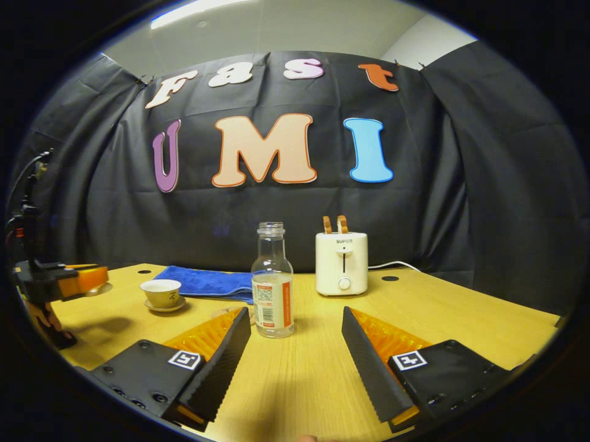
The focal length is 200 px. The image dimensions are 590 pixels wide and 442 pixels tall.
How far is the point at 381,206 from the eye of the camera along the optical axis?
0.649 m

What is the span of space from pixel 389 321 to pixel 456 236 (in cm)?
61.5

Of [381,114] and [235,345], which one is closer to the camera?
[235,345]

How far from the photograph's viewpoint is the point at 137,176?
0.655m

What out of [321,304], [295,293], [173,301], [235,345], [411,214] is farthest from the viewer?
[411,214]

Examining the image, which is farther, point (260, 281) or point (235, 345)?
point (260, 281)

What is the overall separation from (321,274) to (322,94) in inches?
31.04

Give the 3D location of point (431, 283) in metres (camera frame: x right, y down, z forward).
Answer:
(0.393, 0.204, 0.439)

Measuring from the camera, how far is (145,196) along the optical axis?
65.9 centimetres

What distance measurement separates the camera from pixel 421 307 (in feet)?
1.021

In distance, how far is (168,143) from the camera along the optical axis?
24.91 inches

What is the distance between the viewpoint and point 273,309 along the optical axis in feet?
0.836

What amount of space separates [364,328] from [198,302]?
413mm

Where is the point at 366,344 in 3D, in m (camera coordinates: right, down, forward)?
(0.040, 0.079, 0.085)

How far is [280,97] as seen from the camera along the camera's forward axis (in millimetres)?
671

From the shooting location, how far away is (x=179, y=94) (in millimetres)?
656

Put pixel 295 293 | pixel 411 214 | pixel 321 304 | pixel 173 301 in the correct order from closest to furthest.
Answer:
pixel 173 301
pixel 321 304
pixel 295 293
pixel 411 214

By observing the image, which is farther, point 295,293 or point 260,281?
point 295,293

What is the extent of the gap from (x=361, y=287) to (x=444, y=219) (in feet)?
1.706

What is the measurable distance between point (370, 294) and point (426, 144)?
70.9 cm

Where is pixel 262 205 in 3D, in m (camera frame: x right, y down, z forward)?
(-0.114, -0.062, 0.670)

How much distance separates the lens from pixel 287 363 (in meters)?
0.188

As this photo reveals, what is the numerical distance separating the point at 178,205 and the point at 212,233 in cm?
19.4
